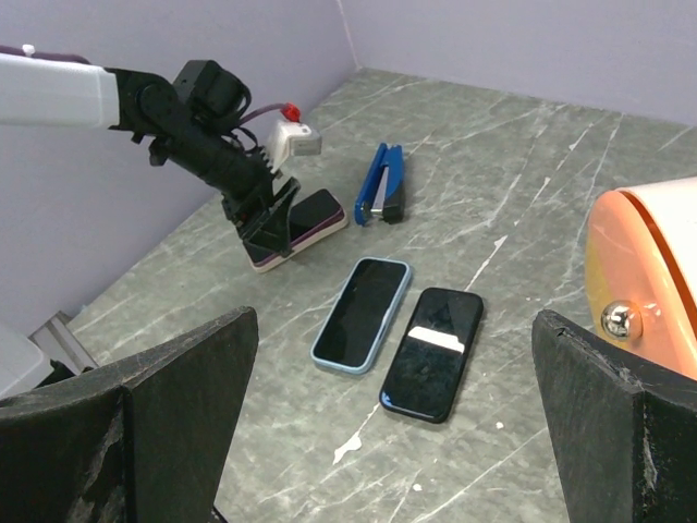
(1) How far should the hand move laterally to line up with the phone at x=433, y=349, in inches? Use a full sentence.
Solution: Laterally, the phone at x=433, y=349 lies away from the gripper tips by 1.1 inches to the right.
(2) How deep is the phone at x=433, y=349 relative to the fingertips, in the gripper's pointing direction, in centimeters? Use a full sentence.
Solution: Depth-wise, along the approach, the phone at x=433, y=349 lies in front of the fingers by 17.1 centimeters.
